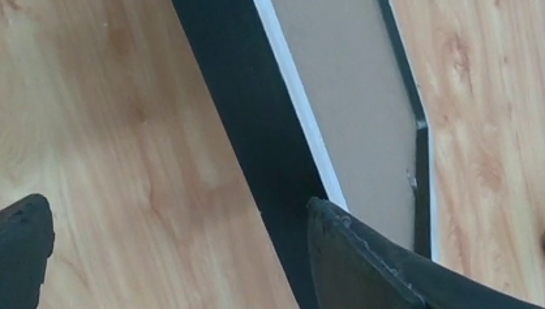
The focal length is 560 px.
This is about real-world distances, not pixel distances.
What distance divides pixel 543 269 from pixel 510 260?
51 mm

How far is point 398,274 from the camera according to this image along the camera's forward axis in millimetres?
96

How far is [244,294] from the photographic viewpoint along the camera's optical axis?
1.383 feet

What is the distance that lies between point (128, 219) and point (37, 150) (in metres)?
0.076

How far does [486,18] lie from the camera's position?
526 mm

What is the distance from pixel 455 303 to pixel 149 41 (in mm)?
319

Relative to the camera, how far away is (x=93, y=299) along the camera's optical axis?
36.2 cm

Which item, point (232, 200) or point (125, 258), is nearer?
point (125, 258)

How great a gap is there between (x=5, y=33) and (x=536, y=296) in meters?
0.552

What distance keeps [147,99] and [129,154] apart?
1.53 inches

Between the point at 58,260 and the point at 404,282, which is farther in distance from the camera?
the point at 58,260

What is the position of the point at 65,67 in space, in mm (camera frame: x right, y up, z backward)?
(-130, 55, -339)

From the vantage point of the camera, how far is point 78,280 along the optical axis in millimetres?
356

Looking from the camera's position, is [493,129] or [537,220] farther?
[537,220]

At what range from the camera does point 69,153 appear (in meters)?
0.345

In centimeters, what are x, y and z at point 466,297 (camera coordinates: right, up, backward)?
(2.8, -2.1, -8.5)

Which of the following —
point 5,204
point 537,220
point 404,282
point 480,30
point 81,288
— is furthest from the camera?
point 537,220

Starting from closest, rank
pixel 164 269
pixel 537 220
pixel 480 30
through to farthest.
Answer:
pixel 164 269 → pixel 480 30 → pixel 537 220

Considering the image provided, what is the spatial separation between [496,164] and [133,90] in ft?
1.166

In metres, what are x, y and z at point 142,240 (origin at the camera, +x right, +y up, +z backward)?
(-0.089, -0.059, -0.376)

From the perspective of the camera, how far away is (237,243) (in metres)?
0.415

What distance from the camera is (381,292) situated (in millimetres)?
99

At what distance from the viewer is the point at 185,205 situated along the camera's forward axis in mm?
390
